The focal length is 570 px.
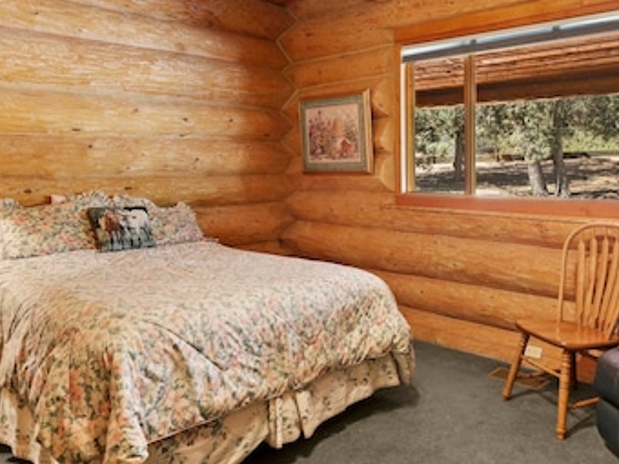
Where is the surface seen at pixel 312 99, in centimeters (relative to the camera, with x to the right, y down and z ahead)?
(4, -118, 495)

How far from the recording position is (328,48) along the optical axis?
15.6 feet

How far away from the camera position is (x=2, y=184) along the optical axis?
151 inches

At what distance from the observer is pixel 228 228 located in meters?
4.92

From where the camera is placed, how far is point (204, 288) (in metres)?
2.66

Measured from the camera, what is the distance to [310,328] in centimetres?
271

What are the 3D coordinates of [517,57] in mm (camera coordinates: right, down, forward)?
(1461, -1224, 3753)

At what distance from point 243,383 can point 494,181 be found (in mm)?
2438

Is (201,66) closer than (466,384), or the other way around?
(466,384)

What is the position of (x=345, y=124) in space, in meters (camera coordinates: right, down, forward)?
(0.31, -0.91, 4.70)

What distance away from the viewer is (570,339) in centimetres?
277

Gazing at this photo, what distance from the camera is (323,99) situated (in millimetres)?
4849

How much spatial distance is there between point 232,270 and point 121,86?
1.99 m

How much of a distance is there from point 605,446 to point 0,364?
9.05ft

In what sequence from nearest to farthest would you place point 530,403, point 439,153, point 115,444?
point 115,444 < point 530,403 < point 439,153

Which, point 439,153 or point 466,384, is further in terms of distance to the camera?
point 439,153

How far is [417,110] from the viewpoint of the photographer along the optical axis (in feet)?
14.5

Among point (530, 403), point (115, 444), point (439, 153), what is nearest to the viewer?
point (115, 444)

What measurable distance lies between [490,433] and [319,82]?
10.7 ft

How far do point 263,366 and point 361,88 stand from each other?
2.76 meters

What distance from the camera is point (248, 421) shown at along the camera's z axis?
2559 mm

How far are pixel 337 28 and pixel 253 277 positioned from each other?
269 centimetres
